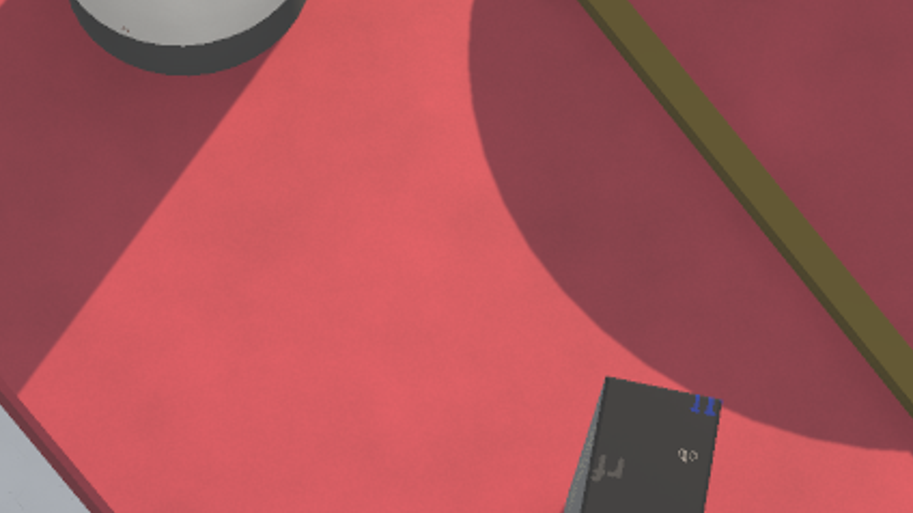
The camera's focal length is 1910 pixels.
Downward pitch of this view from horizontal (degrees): 65°
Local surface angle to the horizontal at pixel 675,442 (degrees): 0°
